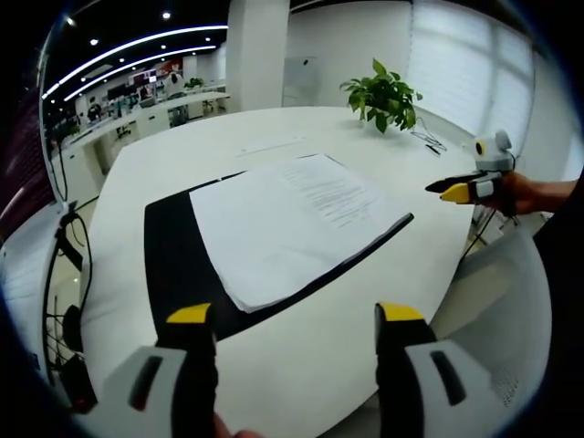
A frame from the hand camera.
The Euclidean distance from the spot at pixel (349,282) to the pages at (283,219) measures 14.6 centimeters.
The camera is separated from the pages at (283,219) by 31.8 centimeters.
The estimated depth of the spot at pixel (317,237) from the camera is 29.2 centimeters.
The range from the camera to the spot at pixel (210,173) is 43.0 centimeters.
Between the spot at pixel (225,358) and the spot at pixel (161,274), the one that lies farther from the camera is the spot at pixel (161,274).
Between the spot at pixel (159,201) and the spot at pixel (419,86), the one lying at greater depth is the spot at pixel (419,86).
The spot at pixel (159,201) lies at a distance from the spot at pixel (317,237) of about 34.0 centimeters.
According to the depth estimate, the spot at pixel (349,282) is 24.5 centimeters from the camera.
